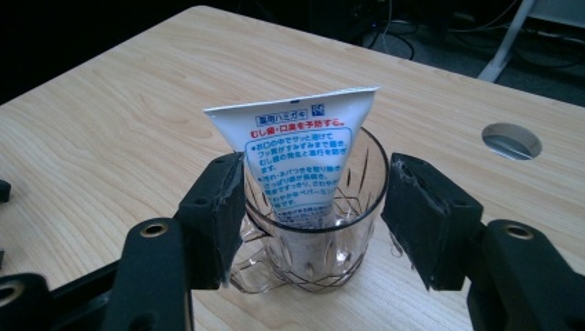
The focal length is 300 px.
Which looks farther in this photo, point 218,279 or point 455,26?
point 455,26

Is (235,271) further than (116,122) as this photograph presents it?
No

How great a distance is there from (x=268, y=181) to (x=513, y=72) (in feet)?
5.546

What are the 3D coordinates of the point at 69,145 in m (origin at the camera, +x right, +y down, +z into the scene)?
(-0.249, -0.022, 0.333)

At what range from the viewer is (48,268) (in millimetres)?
239

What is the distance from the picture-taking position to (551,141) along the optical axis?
0.278 meters

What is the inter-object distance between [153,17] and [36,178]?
22.27 inches

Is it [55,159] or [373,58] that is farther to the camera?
[373,58]

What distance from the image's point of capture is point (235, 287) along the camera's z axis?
21.6 centimetres

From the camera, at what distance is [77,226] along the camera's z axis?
0.262 metres

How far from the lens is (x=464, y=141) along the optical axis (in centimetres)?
28.7

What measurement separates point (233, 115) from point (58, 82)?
0.456 m

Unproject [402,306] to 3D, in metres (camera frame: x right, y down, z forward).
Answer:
(0.073, 0.094, 0.199)

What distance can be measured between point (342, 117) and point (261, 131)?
0.030 metres

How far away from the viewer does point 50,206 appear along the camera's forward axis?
28.0cm

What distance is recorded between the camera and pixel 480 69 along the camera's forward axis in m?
1.403

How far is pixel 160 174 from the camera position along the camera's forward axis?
29.4 cm

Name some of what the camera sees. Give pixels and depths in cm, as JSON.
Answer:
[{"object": "mug", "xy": [315, 231], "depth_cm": 13.1}, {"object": "tube", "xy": [304, 156], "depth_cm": 11.8}]
